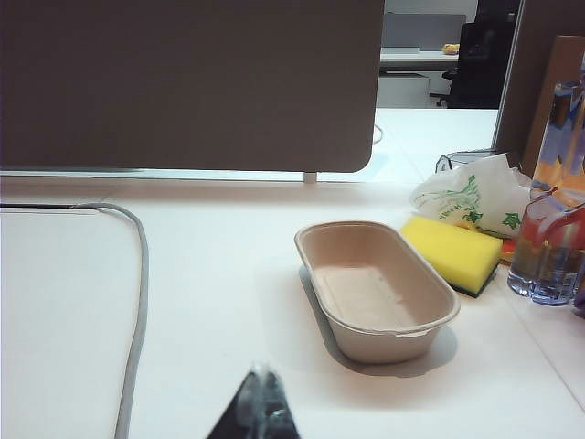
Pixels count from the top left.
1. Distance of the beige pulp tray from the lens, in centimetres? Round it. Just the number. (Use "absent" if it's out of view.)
41
